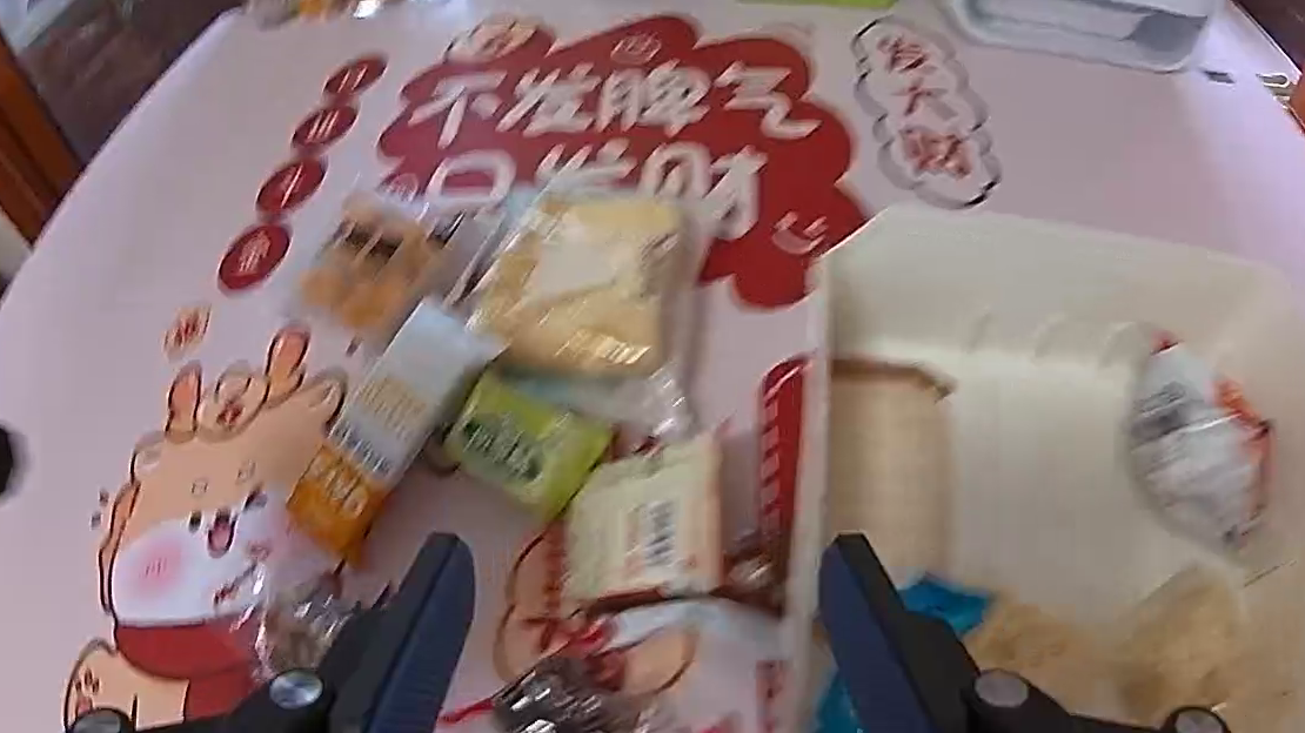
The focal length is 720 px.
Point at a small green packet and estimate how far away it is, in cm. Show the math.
Location: (509, 439)
Edge pixels: (501, 488), (549, 403)
Apparent size = √((549 − 501)² + (488 − 403)²) = 98 px
Actual size ≈ 4.3 cm
Distance = focal length × actual size / apparent size = 720 × 4.3 / 98 = 31.6 cm
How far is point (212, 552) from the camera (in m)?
0.306
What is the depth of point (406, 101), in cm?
50.1
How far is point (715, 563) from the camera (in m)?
0.249
